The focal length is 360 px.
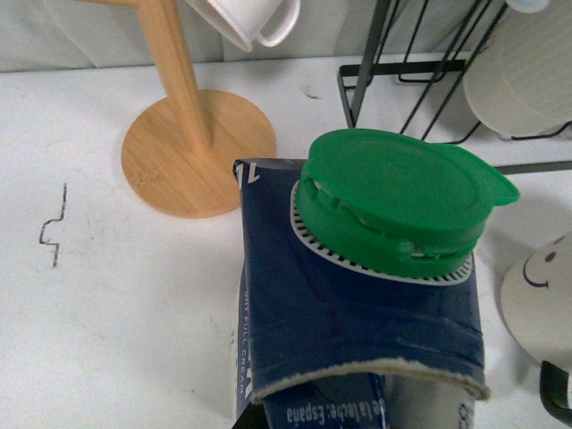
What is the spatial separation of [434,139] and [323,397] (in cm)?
30.1

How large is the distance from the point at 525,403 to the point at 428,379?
22.3 centimetres

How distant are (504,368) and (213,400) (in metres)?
0.195

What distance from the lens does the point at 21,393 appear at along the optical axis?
0.222 metres

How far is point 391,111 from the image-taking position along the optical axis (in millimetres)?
330

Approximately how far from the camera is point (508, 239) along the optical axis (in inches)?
11.11

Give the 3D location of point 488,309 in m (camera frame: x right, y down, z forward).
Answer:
(0.147, 0.065, 0.257)

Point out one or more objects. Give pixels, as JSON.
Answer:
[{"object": "green cap", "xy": [393, 199]}]

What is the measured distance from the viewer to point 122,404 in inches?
8.71

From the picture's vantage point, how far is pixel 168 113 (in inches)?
11.97

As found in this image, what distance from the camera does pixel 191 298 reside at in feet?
0.826

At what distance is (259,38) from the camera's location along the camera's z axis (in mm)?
230

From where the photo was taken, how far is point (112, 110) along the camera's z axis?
321 mm

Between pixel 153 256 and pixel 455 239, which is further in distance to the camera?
pixel 153 256

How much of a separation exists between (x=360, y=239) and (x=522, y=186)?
0.994ft

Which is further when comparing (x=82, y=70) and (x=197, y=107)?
(x=82, y=70)

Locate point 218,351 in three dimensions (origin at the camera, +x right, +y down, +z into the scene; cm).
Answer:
(-4.5, 8.8, 23.7)

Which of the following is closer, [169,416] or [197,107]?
[169,416]
